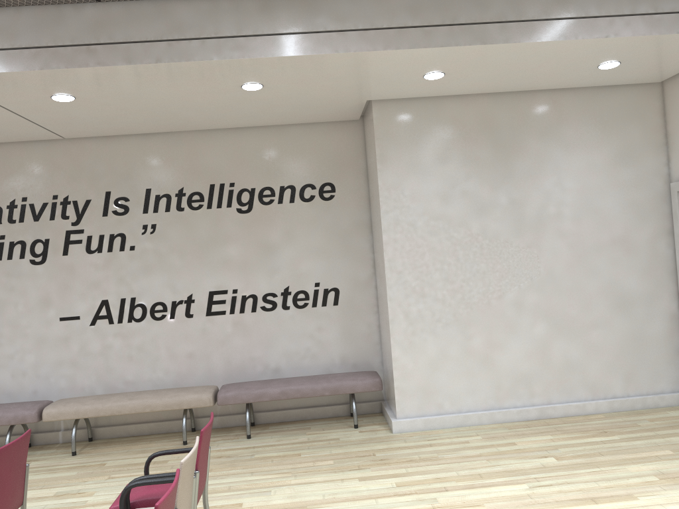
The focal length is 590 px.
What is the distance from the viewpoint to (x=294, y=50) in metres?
4.64

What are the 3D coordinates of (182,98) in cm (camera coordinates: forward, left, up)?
(556, 149, 148)

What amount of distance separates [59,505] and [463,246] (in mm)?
4474

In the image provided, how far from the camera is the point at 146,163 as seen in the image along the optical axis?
6.91 m

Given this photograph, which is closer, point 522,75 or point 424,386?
point 522,75

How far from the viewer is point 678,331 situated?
21.0ft

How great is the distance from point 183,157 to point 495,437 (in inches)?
182

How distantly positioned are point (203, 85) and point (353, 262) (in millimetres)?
2794

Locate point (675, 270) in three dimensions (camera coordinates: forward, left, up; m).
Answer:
(6.41, -3.66, -0.16)

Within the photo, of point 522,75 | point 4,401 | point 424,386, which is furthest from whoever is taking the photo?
point 4,401

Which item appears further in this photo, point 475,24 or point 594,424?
point 594,424

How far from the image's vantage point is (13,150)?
22.4 ft

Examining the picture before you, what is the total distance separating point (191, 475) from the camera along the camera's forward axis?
3297 mm

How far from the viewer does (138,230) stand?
690 cm

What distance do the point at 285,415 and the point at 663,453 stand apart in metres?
3.90

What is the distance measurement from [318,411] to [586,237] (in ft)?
11.8

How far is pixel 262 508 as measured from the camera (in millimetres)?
4537

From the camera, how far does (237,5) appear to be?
461 cm

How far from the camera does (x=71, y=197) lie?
6.85 m

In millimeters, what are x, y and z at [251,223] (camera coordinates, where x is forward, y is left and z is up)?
(6979, 1043, 372)

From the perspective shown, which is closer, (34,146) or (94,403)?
(94,403)

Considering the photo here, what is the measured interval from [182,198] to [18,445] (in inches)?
145

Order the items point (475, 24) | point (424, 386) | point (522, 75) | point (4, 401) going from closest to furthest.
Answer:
point (475, 24)
point (522, 75)
point (424, 386)
point (4, 401)
